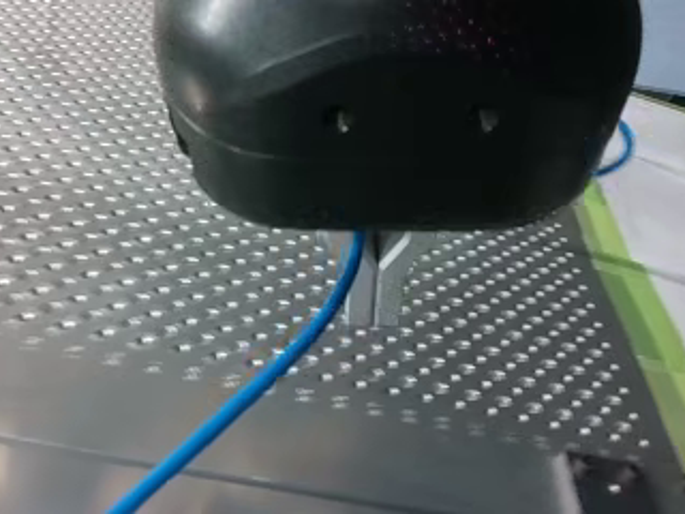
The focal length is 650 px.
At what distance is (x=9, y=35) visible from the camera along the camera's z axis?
0.537 meters

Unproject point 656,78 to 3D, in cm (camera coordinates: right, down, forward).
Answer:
(45.0, -25.6, 95.7)

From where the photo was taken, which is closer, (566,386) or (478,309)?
(566,386)

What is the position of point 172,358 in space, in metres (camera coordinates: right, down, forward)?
(-0.089, 0.053, 0.337)

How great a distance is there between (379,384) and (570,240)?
267 millimetres

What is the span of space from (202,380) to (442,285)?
0.628 feet

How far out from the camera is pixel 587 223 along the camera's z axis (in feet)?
1.916

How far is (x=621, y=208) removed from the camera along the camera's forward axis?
634 millimetres

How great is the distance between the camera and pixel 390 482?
1.046ft

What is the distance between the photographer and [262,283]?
400 millimetres

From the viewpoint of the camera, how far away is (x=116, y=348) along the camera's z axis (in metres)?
0.331

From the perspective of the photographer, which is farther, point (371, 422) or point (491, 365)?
point (491, 365)

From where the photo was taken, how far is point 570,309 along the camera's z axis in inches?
18.75

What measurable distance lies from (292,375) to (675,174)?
0.589 m

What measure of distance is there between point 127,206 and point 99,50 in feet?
0.715

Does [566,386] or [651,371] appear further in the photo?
[651,371]

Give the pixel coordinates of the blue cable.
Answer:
[240, 399]

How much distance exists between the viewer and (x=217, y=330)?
36.1 centimetres
